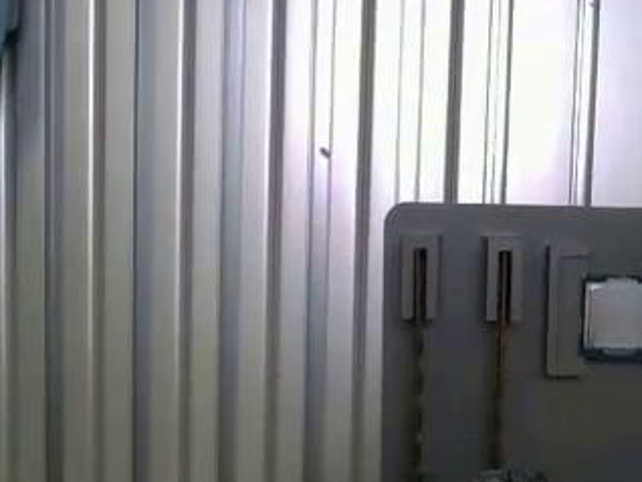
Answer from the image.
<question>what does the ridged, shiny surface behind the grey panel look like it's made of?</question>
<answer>metal, by the look of it</answer>
<question>The point at [29, 333] is how far from the camera?</question>
<answer>38.8 centimeters</answer>
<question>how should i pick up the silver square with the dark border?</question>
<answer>grip it gently by its edges and avoid pressing on its flat face.</answer>
<question>The spot at [204, 289] is how far from the camera?</question>
<answer>37.7 centimeters</answer>
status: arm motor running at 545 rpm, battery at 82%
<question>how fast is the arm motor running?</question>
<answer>the arm motor is running at 545 rpm.</answer>
<question>If I'm looking through this camera, how far away is the grey holder at [610, 238]?</question>
<answer>34.2 centimeters</answer>
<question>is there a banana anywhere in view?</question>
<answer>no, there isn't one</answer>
